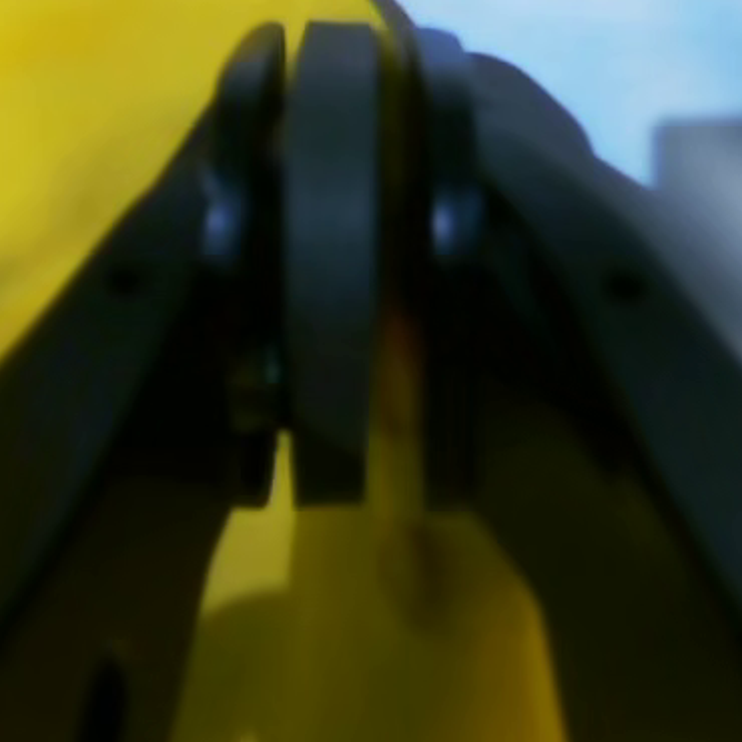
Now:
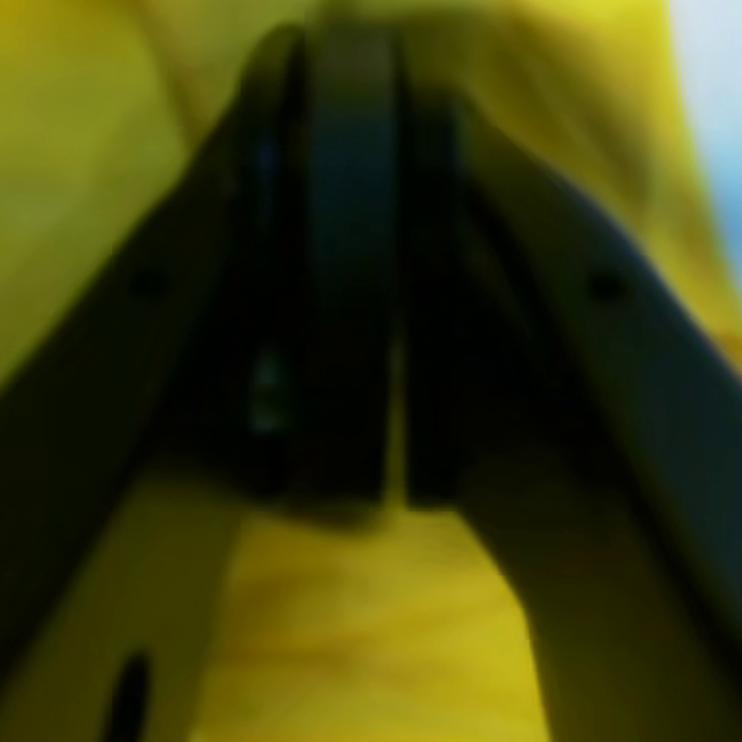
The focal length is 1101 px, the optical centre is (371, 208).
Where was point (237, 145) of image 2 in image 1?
on the gripper
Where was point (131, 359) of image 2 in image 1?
on the gripper
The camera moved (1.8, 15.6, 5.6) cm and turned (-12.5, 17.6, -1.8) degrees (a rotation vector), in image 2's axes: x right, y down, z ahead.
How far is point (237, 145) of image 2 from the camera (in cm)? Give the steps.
In image 1: it moves with the camera, so can't triangulate
Depth by eye: about 9.6 cm
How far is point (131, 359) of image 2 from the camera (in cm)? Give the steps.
In image 1: it moves with the camera, so can't triangulate
Depth by eye: about 7.7 cm
